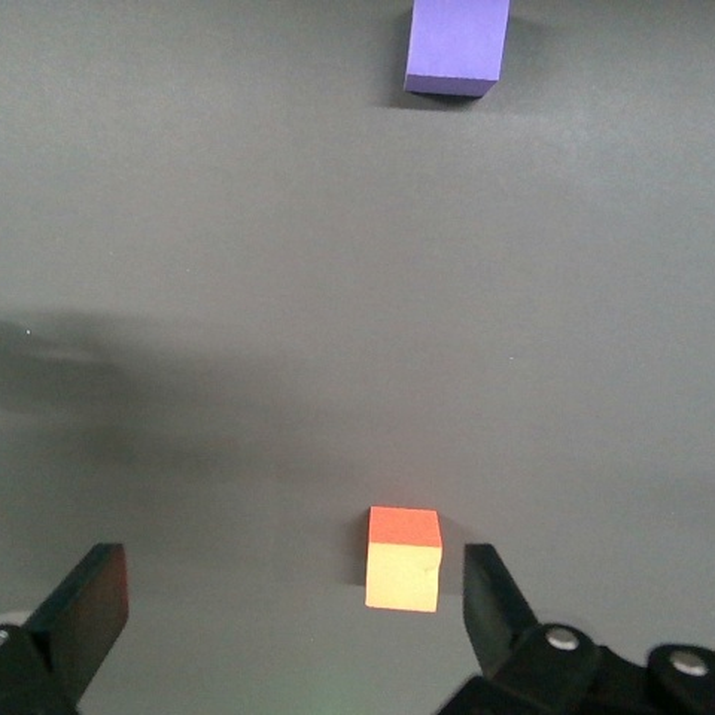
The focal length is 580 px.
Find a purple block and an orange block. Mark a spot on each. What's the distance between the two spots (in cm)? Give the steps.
Purple block: pixel (456, 45), depth ≈ 37.3 cm
Orange block: pixel (404, 557), depth ≈ 46.3 cm
Gap across the image ≈ 36.5 cm
Depth gap = 46.3 - 37.3 = 9.0 cm
Straight-line distance = sqrt(gap across the image^2 + depth gap^2) = sqrt(36.5^2 + 9.0^2) = 37.6 cm
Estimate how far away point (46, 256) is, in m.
0.50
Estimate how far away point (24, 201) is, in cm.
49.2
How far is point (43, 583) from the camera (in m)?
0.59
